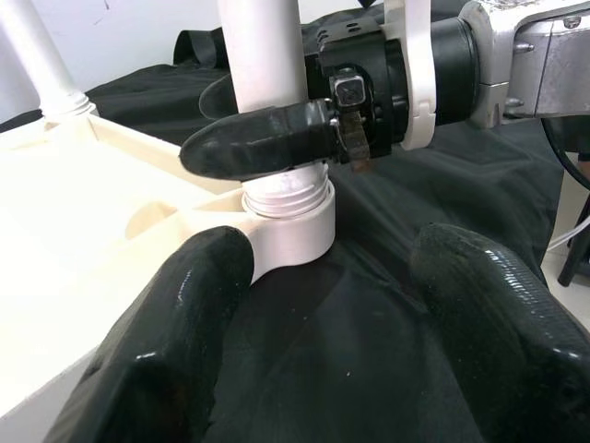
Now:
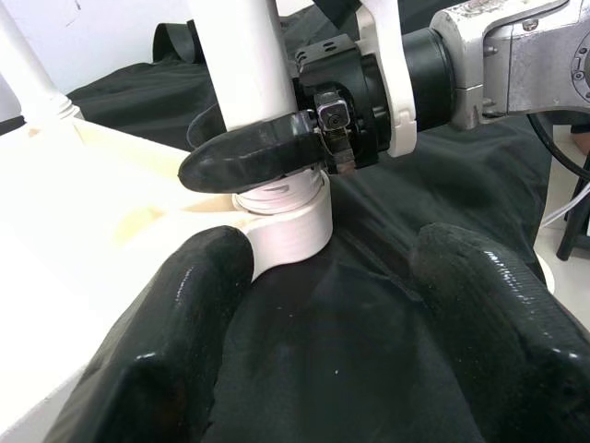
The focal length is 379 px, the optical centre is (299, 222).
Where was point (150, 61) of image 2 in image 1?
[171, 63]
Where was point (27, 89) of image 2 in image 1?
[48, 83]
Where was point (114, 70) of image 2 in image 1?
[136, 70]
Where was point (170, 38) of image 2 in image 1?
[191, 44]
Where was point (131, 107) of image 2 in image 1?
[148, 106]
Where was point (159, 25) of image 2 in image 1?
[182, 32]
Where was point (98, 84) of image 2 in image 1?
[118, 83]
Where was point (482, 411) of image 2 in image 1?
on the gripper
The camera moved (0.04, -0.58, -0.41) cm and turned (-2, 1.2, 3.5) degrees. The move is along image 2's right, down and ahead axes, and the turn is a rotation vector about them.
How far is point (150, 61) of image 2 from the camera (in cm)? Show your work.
Match in image 1: (171, 63)
Lens distortion: small
Without the rotation = (171, 63) rotated by (2, -1.2, -3.5) degrees = (150, 55)
Shift in y = 55 - 61 = -6 px, too small to triangulate
Estimated depth ~ 61.7 cm
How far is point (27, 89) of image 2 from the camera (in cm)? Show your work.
Match in image 1: (48, 83)
Lens distortion: small
Without the rotation = (48, 83) rotated by (2, -1.2, -3.5) degrees = (24, 82)
Shift in y = 82 - 89 = -7 px, too small to triangulate
Estimated depth ~ 35.4 cm
